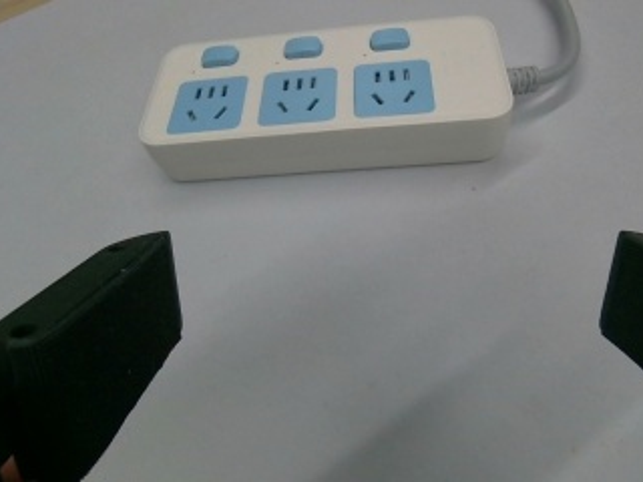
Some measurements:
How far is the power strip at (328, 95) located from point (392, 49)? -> Measured in 3D, the distance from the power strip at (328, 95) to point (392, 49) is 4.0 centimeters.
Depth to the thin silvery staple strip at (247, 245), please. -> I can't find the thin silvery staple strip in this picture.
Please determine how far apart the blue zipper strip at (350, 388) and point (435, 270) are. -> No blue zipper strip in view, so I can't say.
